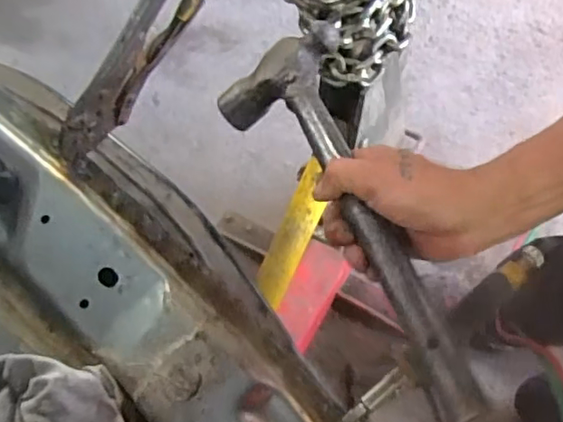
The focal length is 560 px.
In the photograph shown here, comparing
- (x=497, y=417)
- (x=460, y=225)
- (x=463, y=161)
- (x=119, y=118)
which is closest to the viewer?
(x=460, y=225)

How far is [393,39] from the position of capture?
75.2 centimetres

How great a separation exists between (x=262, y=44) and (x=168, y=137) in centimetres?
35.8

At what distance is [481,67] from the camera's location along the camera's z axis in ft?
4.92

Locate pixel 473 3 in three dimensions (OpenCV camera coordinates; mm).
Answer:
(551, -594, 1571)

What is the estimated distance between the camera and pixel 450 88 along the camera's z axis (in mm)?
1491

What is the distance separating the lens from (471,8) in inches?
61.63

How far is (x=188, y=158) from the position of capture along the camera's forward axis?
57.80 inches

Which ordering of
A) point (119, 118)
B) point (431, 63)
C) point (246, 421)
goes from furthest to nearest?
point (431, 63) > point (119, 118) > point (246, 421)

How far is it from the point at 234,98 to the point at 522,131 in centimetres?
105.9

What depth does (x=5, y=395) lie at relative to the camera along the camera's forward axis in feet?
1.53

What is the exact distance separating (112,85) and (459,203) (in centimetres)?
35.7

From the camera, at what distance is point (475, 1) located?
1.57m

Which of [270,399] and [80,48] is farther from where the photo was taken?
[80,48]

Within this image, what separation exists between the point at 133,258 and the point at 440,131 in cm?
104.3

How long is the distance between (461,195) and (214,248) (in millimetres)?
339

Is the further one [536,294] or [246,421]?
[536,294]

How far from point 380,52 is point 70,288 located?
48.1 centimetres

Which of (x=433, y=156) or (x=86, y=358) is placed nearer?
(x=86, y=358)

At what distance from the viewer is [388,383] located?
1.374ft

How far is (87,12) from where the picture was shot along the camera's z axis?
67.85 inches

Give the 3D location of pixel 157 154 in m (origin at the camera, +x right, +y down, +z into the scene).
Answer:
(-0.316, -0.145, 1.503)

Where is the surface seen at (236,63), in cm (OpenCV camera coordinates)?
(-11.9, -40.6, 159.0)
